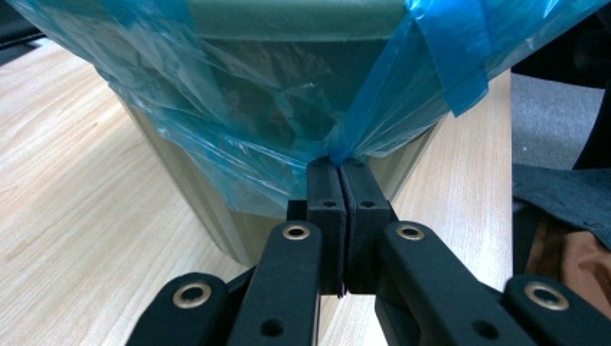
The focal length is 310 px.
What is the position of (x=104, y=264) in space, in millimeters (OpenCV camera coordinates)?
(-150, 68, 231)

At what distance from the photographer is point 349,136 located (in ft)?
0.318

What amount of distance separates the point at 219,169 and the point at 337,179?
2.08 inches

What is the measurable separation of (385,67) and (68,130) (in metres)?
0.362

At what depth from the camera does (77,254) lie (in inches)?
9.27

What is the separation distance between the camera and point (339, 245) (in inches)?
3.13

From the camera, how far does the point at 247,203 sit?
0.149 m

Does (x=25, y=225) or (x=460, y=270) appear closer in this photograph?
(x=460, y=270)

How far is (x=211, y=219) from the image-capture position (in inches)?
7.55

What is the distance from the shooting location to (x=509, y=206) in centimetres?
27.1

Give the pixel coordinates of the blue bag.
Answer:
[251, 92]

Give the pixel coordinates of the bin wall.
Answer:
(195, 209)

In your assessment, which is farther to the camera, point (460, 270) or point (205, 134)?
point (205, 134)

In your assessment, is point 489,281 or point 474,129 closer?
point 489,281

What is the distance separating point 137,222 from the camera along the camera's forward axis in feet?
0.833

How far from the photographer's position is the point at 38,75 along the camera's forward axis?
0.383 metres

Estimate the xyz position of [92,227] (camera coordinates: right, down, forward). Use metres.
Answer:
(-0.171, 0.043, 0.250)

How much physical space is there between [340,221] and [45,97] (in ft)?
1.395

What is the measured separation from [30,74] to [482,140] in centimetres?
53.6
